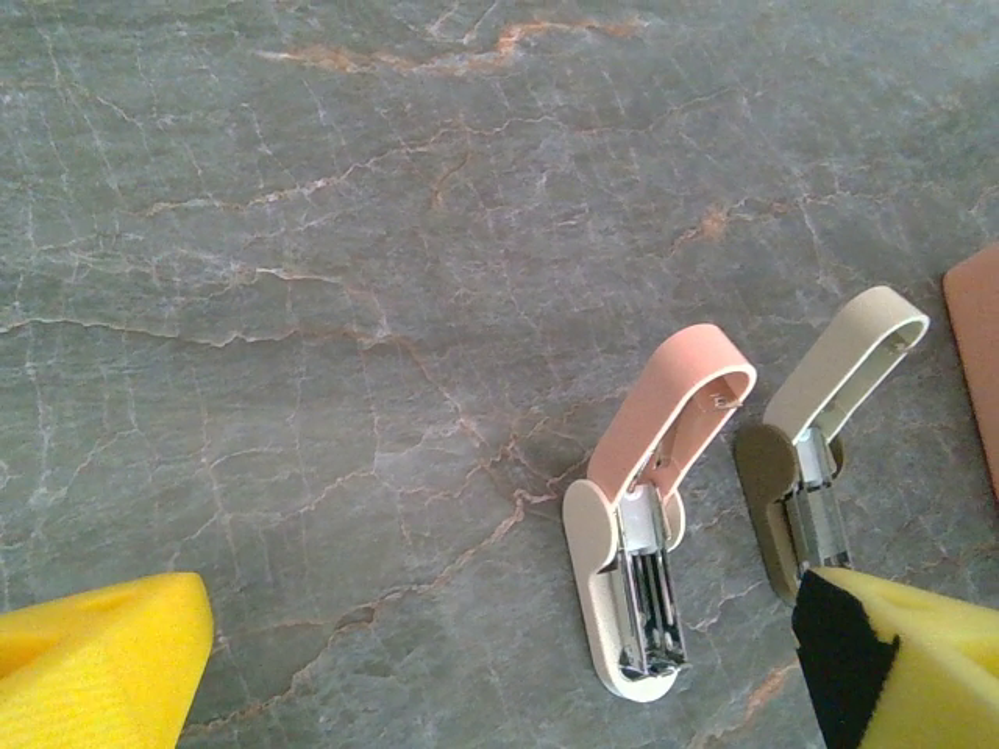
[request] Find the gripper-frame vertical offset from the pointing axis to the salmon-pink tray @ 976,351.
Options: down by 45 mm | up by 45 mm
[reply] down by 45 mm
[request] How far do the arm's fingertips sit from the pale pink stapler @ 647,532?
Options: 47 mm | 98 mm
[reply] 98 mm
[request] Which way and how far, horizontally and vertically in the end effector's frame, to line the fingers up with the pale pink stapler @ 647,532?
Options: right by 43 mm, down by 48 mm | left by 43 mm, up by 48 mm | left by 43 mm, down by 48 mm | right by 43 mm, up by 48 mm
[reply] right by 43 mm, down by 48 mm
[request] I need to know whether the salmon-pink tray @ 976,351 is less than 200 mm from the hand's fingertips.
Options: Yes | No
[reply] No
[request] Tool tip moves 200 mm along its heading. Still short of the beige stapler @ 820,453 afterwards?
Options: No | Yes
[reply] No
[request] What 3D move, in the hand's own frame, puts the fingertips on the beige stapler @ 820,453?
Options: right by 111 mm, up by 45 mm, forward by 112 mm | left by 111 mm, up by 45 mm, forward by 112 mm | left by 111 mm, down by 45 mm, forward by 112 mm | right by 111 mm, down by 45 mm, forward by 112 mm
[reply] right by 111 mm, down by 45 mm, forward by 112 mm
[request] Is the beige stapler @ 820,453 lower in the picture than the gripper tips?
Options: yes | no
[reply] no
